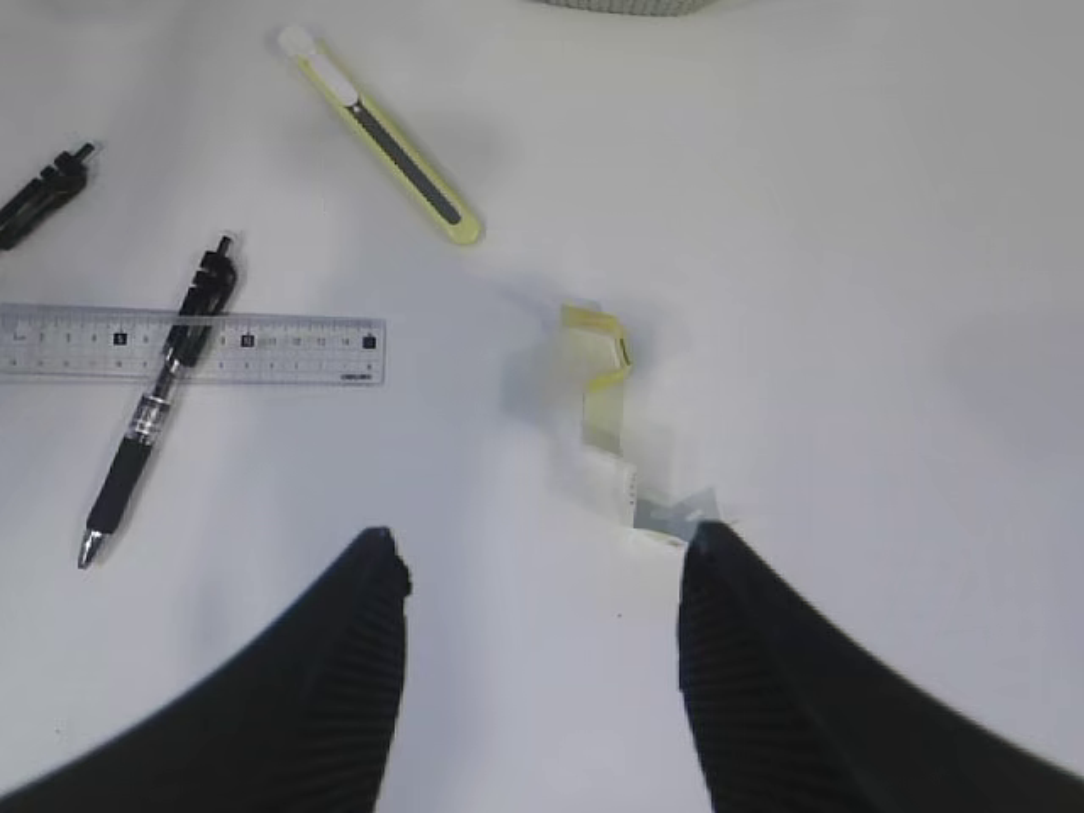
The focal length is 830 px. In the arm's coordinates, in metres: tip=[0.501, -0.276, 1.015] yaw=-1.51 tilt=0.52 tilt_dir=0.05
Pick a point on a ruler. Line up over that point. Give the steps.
Ruler: pixel (46, 342)
Spot straight below the gripper: (526, 485)
Offset right in the picture: about -0.195 m
Offset up in the picture: about 0.060 m
Picture right, in the arm's axes = (cos(yaw), sin(yaw)) = (cos(-1.51), sin(-1.51)) = (0.061, -0.998)
Picture up, in the arm's axes = (-sin(yaw), cos(yaw)) = (0.998, 0.061)
Move = offset right * picture right + offset up * picture up = -0.195 * (0.061, -0.998) + 0.060 * (0.998, 0.061) = (0.048, 0.198) m
Goal = tip + move = (0.501, -0.276) + (0.048, 0.198) = (0.549, -0.078) m
Distance to move = sqrt(0.048^2 + 0.198^2) = 0.204 m
Lined up before moving (within 0.02 m)? 0.204 >= 0.02, so no
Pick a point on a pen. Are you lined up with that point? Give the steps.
Pen: pixel (215, 278)
Spot straight below the gripper: (526, 485)
Offset right in the picture: about -0.132 m
Offset up in the picture: about 0.089 m
Picture right, in the arm's axes = (cos(yaw), sin(yaw)) = (cos(-1.51), sin(-1.51)) = (0.061, -0.998)
Picture up, in the arm's axes = (-sin(yaw), cos(yaw)) = (0.998, 0.061)
Move = offset right * picture right + offset up * picture up = -0.132 * (0.061, -0.998) + 0.089 * (0.998, 0.061) = (0.081, 0.137) m
Goal = tip + move = (0.501, -0.276) + (0.081, 0.137) = (0.582, -0.139) m
Distance to move = sqrt(0.081^2 + 0.137^2) = 0.159 m
Lined up (within 0.02 m)? 0.159 >= 0.02, so no
